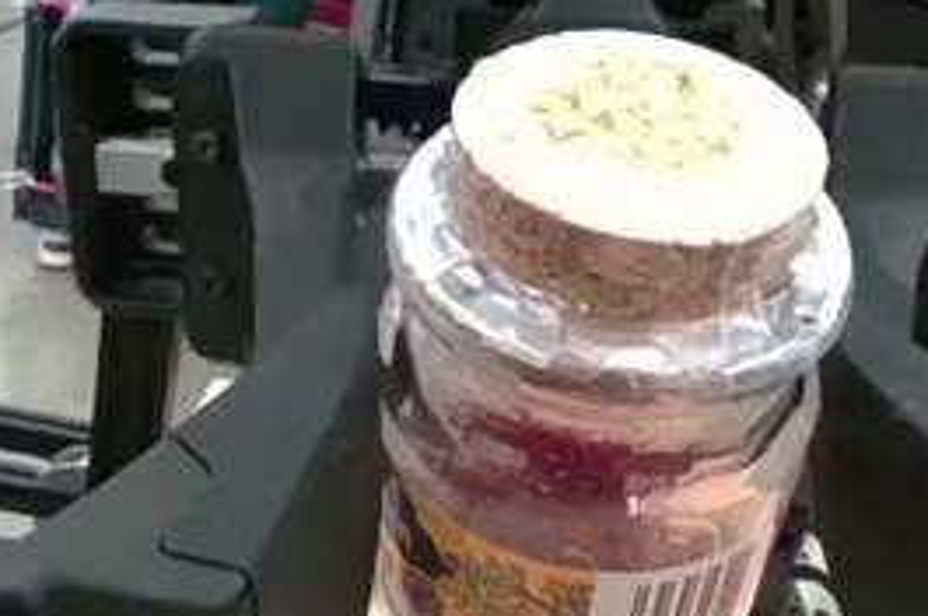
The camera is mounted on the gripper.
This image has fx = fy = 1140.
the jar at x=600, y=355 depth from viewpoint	86 mm
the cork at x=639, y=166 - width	29 mm
